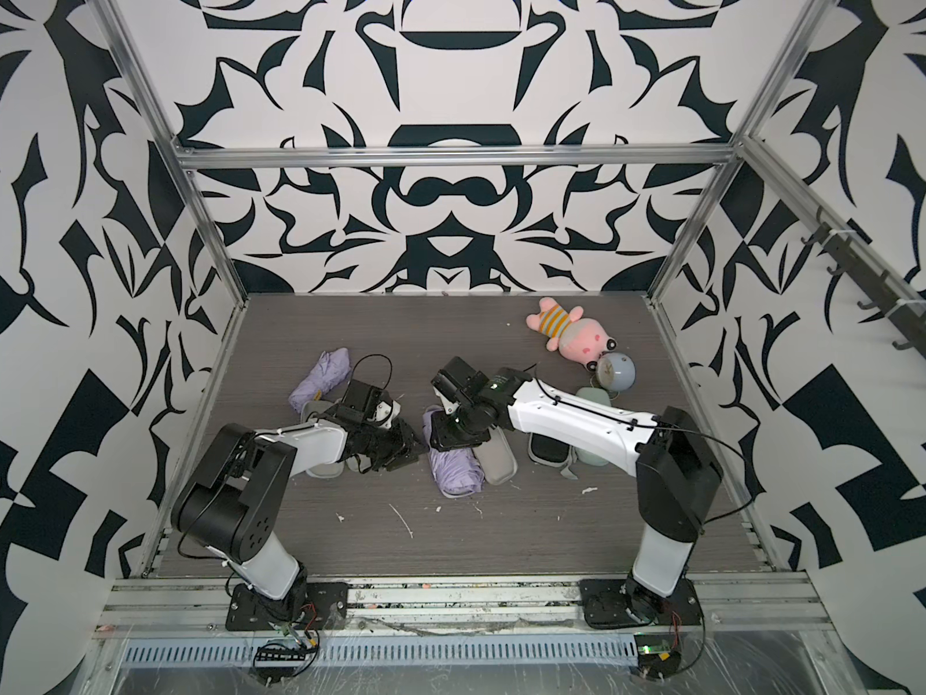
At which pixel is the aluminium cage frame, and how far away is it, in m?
(804, 603), 0.768 m
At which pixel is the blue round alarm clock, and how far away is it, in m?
(616, 372), 0.974 m
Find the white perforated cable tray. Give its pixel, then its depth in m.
(514, 652), 0.714 m
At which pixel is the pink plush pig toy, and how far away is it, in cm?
(581, 340), 104.9 cm
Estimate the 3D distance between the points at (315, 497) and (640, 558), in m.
0.591
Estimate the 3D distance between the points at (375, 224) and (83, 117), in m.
0.586
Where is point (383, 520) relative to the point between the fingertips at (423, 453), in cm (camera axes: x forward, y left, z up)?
-5.0, 7.8, -11.7
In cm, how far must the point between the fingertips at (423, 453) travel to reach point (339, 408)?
22.9
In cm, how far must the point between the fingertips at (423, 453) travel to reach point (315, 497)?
23.5
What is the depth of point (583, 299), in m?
1.255
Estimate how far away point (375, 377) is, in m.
0.853
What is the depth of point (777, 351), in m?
0.848
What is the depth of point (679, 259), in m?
1.157
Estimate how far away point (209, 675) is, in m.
0.698
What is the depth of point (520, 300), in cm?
125.6
